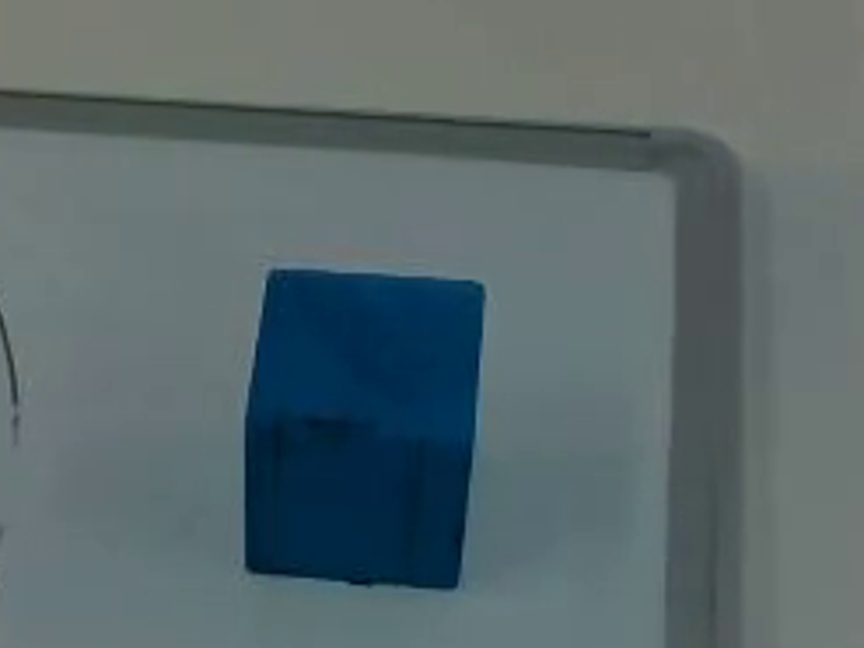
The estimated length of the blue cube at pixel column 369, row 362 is 0.068 metres.
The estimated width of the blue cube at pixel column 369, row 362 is 0.048 metres.
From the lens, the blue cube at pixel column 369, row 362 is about 0.456 metres away.
